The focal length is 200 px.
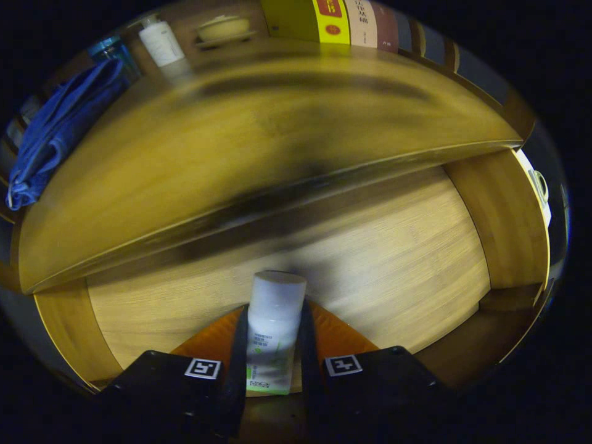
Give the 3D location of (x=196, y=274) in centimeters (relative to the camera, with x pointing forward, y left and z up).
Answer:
(13.9, 7.7, -4.7)

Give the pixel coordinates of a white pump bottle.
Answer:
(161,42)

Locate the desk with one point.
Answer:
(257, 142)

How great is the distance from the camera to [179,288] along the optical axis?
5.41 inches

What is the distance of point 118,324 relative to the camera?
12.8 cm

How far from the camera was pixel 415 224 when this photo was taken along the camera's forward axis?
15.4 centimetres

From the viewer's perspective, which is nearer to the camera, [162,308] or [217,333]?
[217,333]

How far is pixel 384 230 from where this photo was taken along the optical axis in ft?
0.498

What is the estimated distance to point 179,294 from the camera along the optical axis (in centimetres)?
13.7

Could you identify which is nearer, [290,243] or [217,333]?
[217,333]

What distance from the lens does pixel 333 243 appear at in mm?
148

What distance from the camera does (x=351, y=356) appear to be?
2.69 inches

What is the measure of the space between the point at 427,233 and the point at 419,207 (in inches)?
1.09

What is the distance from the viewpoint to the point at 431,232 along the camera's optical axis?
15.5cm

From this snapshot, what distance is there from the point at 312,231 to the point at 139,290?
0.169 meters

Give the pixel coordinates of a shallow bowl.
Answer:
(223, 28)

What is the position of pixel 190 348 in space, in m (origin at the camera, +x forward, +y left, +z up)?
(0.073, 0.052, -0.075)

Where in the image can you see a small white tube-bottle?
(272, 327)

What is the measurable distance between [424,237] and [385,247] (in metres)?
0.045

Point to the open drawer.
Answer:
(399,271)

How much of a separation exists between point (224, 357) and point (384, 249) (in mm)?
141
